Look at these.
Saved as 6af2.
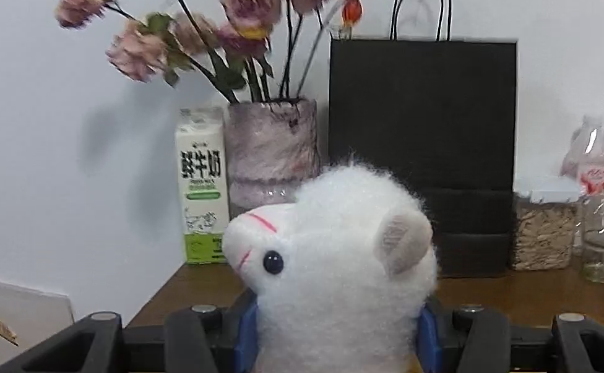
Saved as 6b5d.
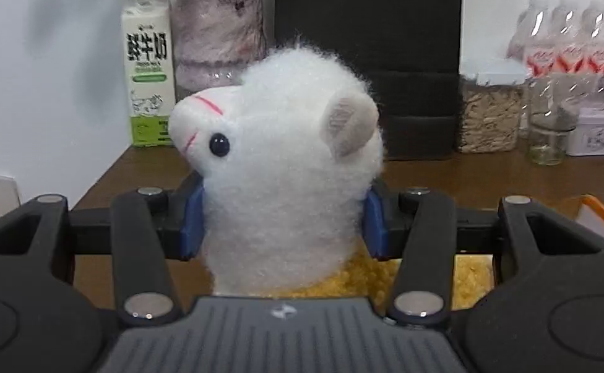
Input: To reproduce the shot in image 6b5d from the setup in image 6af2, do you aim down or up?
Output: Down
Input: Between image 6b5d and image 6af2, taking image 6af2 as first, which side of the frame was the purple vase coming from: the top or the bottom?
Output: The bottom
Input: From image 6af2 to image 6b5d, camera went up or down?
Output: Down
